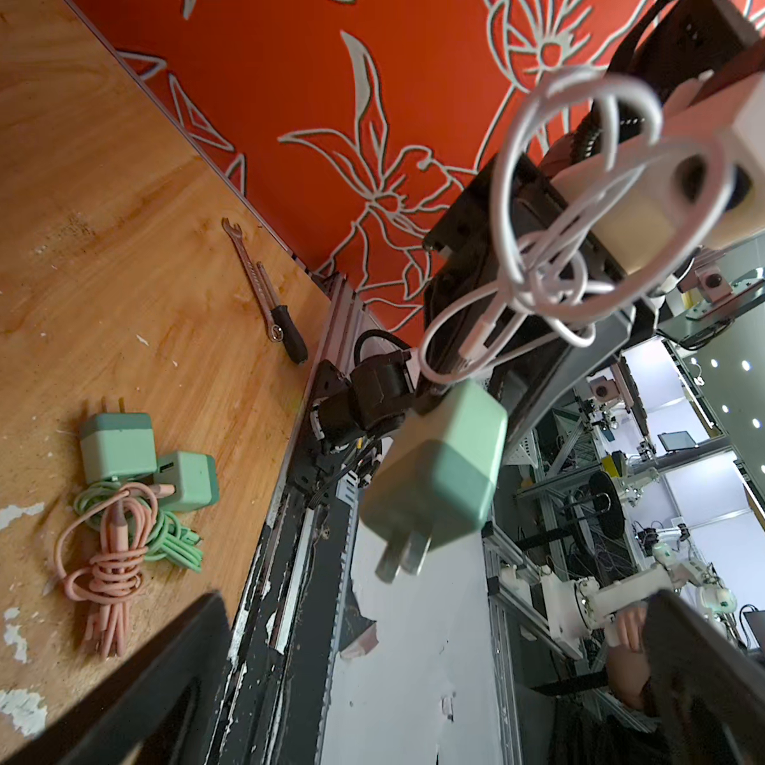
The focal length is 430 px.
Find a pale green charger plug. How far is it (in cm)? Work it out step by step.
Pixel: (428, 495)
Endpoints: (385, 459), (489, 511)
Size in pixels = √((489 - 385)² + (511 - 459)²) = 116 px
Physical size ≈ 3.5 cm
Depth = focal length × physical size / size in pixels = 430 × 3.5 / 116 = 13.0 cm
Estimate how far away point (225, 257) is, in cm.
53.8
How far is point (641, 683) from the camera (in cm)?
83.8
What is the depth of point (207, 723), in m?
0.09
